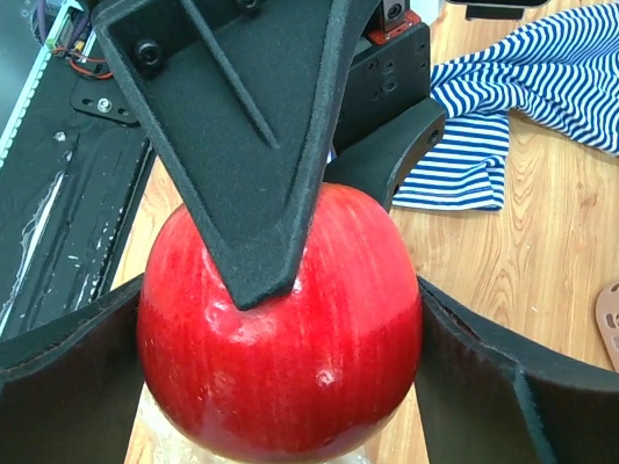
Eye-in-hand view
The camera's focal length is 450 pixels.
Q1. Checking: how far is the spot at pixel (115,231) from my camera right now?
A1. 419 mm

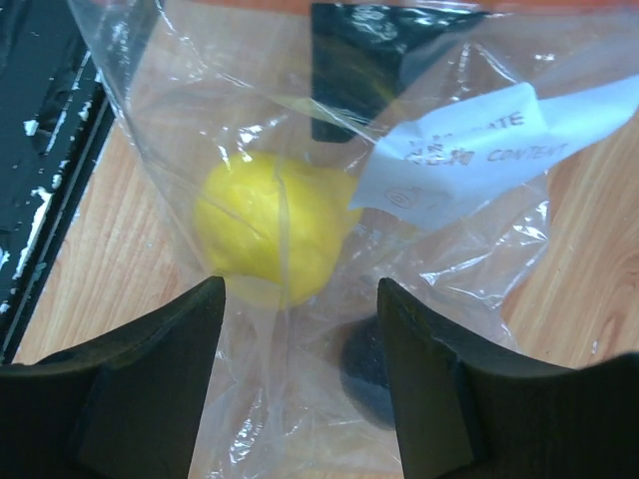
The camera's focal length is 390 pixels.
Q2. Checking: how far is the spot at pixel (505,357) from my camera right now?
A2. 76 mm

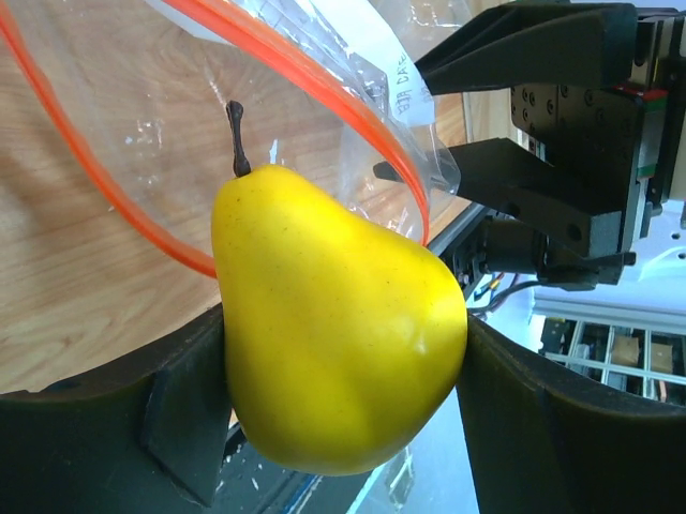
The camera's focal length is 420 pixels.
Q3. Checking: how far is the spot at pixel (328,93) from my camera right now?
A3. 114 mm

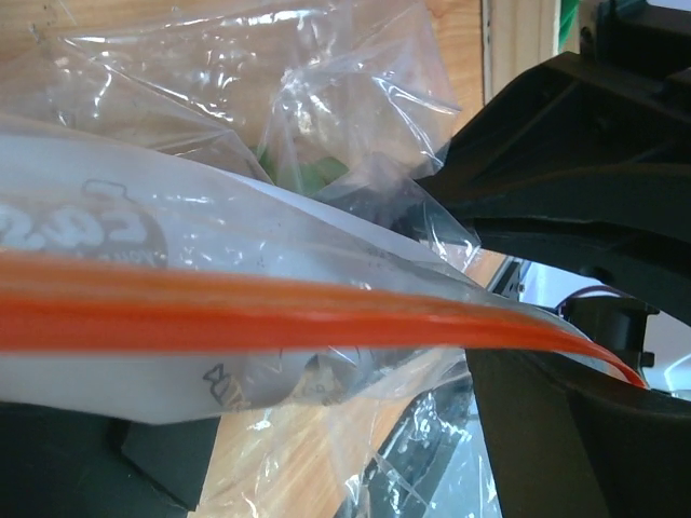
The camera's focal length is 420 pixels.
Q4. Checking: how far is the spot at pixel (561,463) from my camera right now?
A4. 79 mm

